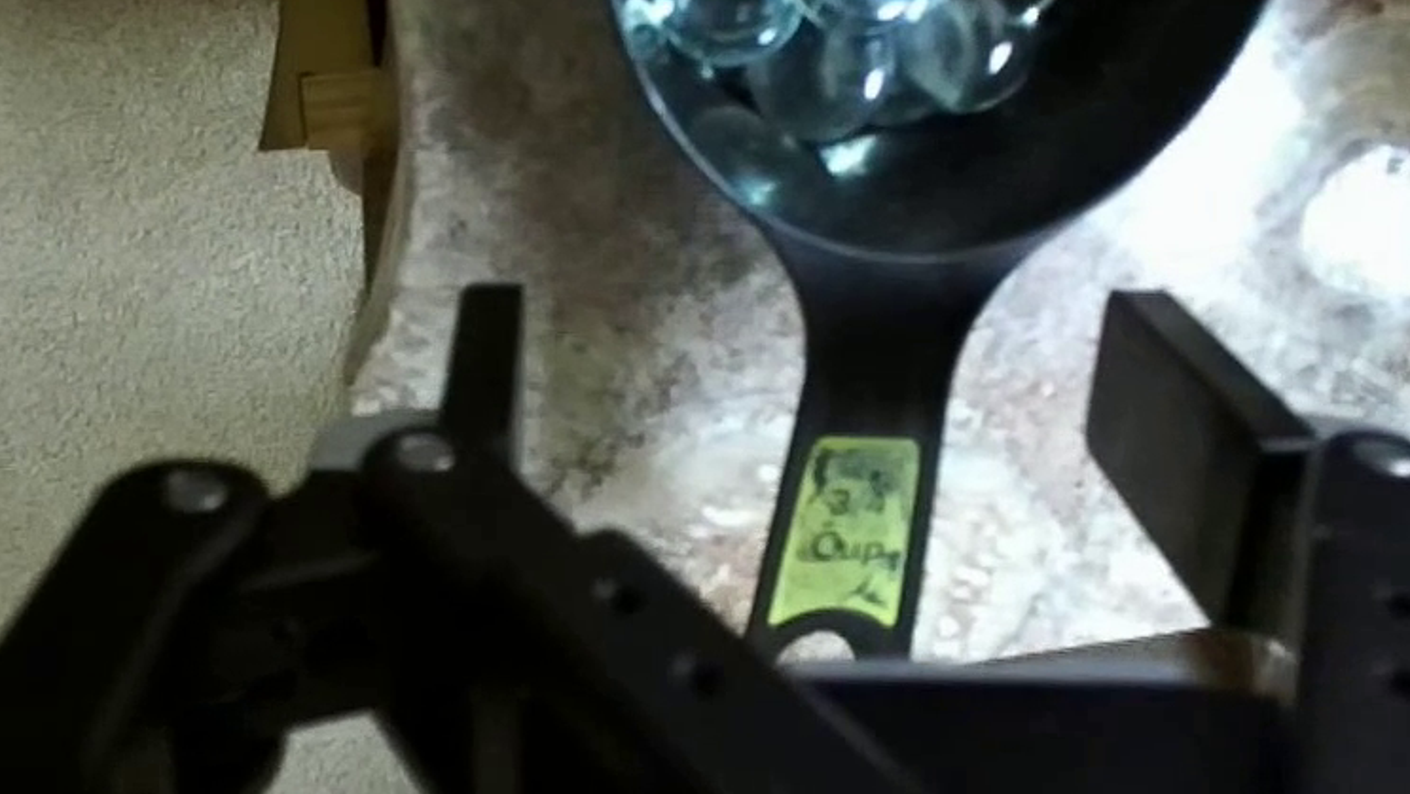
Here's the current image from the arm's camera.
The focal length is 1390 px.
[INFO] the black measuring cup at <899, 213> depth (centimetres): 17.0
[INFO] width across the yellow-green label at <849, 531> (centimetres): 1.6
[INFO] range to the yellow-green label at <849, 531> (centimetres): 17.2
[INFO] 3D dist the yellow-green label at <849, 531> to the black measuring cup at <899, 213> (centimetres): 4.0
